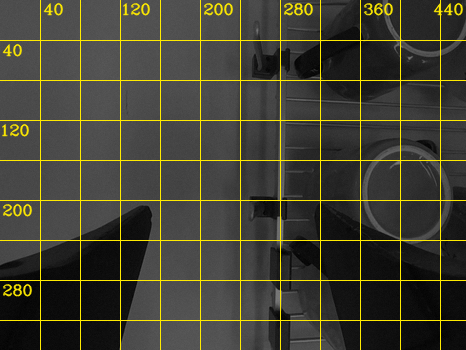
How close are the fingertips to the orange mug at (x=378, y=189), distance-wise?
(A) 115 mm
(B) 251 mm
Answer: A
